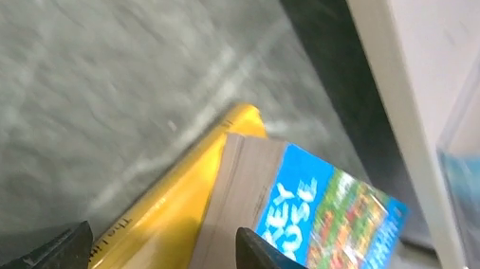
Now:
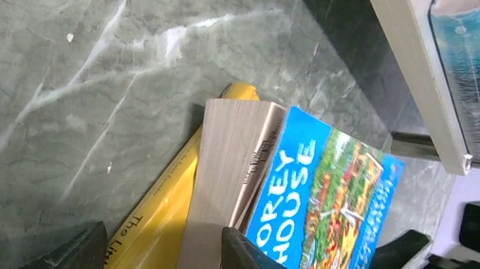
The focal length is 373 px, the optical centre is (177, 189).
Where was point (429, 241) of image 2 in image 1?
out of view
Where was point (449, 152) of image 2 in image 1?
[452, 266]
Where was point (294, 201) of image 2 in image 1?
moved
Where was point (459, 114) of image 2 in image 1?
[463, 234]
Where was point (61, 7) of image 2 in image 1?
[173, 102]
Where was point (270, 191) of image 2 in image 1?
moved
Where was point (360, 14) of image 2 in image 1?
[385, 135]
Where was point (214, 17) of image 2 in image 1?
[273, 123]
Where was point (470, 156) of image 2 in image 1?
out of view
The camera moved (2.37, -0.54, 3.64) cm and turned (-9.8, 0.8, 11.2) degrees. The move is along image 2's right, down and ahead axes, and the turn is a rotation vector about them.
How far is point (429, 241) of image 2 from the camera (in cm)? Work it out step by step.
Match in image 1: out of view, so can't triangulate
Depth ≈ 33.3 cm
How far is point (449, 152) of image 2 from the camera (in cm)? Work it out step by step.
Match in image 1: (452, 266)
Lens distortion: small
Corrected for the turn = (452, 266) rotated by (9.8, -0.8, -11.2) degrees = (445, 148)
Disparity in x = 445 - 449 = -4 px, too small to triangulate
Depth ≈ 30.4 cm
